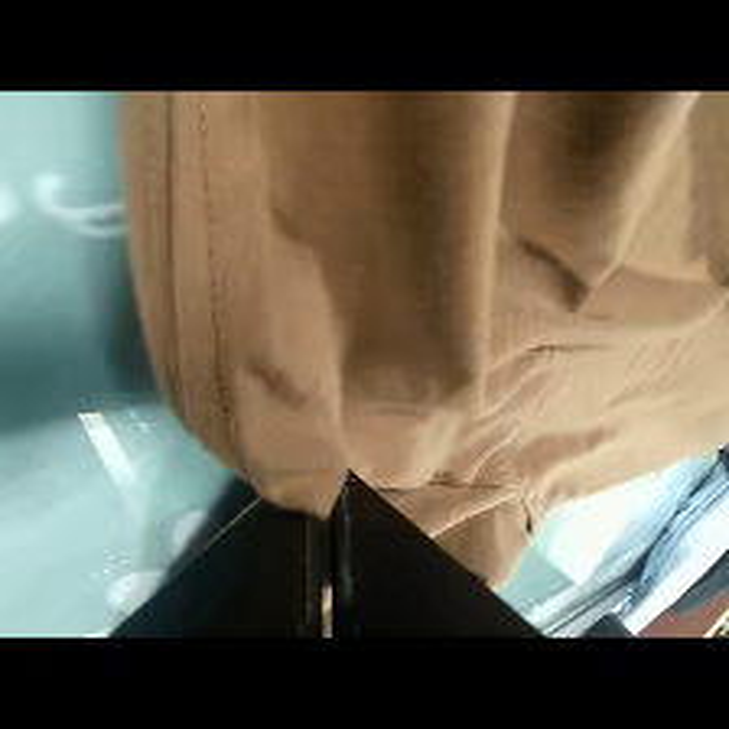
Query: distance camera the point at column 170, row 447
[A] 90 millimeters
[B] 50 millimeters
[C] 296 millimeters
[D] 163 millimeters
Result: D
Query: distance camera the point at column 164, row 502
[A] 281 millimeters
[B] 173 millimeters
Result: B
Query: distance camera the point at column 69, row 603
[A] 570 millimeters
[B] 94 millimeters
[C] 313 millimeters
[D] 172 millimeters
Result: D
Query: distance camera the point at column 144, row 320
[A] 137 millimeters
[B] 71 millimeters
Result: A
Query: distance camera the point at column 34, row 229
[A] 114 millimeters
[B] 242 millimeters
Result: A
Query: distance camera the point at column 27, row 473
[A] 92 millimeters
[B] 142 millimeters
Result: B
